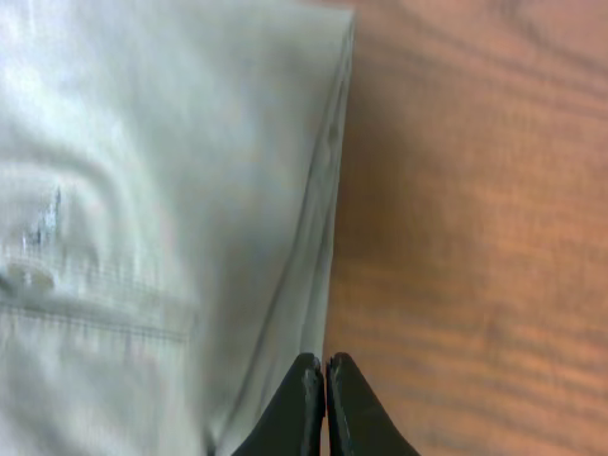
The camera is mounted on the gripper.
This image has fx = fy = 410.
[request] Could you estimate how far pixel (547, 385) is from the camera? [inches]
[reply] 6.9 inches
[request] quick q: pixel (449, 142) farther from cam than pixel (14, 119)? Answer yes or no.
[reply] yes
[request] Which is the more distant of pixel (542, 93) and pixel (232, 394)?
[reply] pixel (542, 93)
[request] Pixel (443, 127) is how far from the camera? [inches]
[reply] 8.1 inches
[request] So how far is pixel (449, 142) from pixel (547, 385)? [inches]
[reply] 4.8 inches
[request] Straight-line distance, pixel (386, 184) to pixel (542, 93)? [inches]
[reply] 4.1 inches
